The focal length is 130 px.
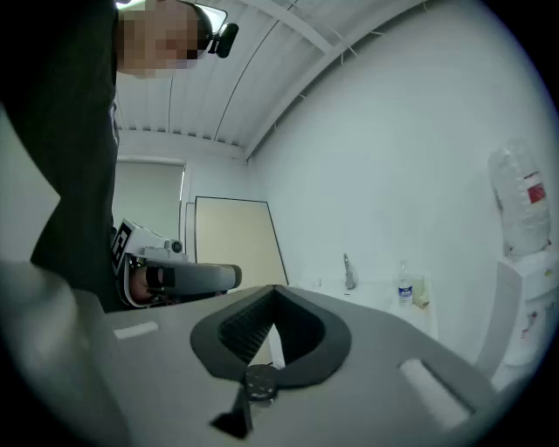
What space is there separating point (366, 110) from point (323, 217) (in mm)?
951

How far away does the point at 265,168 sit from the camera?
1841 millimetres

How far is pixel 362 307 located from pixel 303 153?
144.1 centimetres

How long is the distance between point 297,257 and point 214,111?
2.07m

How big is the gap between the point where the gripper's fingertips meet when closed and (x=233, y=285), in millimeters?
38

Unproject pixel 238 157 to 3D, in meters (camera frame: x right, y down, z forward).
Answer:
(-0.657, -1.077, 2.061)

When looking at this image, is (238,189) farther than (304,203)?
Yes

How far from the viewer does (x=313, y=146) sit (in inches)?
45.93

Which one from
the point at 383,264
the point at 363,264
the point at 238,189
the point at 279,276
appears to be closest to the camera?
the point at 383,264

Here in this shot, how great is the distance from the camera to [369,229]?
0.77 meters

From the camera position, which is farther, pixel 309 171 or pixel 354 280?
pixel 309 171

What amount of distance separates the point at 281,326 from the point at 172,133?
249.3 cm

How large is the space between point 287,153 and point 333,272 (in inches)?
53.36

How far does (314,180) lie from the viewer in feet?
3.82

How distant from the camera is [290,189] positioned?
1.42 metres

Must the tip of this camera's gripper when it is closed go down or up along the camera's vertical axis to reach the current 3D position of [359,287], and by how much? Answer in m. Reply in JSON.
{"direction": "down", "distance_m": 0.399}

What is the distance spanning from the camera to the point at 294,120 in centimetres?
136.9

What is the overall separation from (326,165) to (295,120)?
808 mm

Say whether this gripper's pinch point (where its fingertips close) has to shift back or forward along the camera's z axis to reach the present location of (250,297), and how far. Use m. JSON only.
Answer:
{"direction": "back", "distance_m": 0.024}

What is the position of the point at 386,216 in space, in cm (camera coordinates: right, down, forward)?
(68.8, -3.1, 68.7)

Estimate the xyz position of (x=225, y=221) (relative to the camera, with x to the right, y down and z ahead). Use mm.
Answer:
(-549, 3, 1364)

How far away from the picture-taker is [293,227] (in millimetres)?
1359

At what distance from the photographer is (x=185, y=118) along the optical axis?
1288 millimetres

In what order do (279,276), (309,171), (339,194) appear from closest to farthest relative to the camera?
1. (339,194)
2. (309,171)
3. (279,276)

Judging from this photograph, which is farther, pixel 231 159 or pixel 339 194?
pixel 231 159

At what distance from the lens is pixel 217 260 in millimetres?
1145

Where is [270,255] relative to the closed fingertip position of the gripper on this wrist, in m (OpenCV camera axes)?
(-0.065, 0.331, 1.333)
